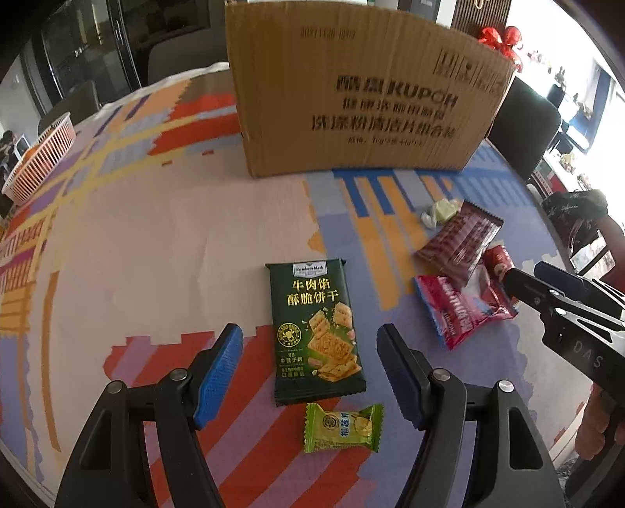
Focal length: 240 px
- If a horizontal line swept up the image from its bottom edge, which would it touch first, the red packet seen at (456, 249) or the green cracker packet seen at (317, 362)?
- the green cracker packet
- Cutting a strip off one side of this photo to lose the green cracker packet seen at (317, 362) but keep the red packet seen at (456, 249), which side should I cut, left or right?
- left
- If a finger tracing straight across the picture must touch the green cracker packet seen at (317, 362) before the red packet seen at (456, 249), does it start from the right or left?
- left
